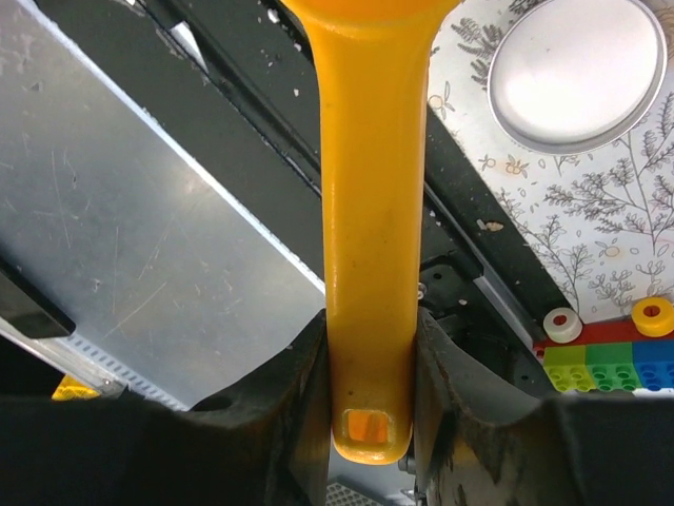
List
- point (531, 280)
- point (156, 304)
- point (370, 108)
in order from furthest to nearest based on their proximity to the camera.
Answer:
point (156, 304) → point (531, 280) → point (370, 108)

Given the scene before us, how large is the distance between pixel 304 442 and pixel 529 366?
1.167 ft

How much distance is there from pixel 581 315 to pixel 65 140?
419 mm

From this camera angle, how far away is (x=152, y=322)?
50.4cm

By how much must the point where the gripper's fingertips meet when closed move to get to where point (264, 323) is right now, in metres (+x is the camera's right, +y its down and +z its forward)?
(-0.081, 0.048, 0.302)

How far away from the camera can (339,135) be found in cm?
9.4

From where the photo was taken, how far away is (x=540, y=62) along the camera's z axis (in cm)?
23.3

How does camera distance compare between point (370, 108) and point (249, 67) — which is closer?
point (370, 108)

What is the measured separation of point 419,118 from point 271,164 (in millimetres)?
239

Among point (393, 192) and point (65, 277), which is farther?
point (65, 277)

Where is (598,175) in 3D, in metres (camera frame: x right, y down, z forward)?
(0.160, -0.047, 0.265)

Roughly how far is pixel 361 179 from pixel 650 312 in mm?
311

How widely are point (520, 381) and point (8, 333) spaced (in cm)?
61.9

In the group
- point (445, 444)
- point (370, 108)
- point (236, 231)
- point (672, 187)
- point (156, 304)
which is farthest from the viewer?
point (156, 304)

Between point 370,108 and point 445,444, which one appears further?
point 370,108

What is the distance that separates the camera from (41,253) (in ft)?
1.552

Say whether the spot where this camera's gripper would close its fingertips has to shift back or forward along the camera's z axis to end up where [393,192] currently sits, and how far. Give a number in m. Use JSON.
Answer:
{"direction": "back", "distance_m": 0.052}

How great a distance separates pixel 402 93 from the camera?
9.0cm

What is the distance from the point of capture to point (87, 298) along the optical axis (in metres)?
0.507

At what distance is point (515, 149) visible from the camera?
0.269 meters

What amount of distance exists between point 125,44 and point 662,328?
398 mm

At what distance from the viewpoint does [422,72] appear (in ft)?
0.297

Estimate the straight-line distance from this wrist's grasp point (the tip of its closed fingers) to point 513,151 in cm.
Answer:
17.6

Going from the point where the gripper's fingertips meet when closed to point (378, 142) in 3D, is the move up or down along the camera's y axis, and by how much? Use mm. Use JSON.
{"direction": "up", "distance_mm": 43}

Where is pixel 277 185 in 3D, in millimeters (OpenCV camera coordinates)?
(-42, -49, 332)

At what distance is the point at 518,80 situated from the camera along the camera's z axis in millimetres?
242

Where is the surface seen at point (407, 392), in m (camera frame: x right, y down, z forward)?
(0.018, 0.035, 0.113)
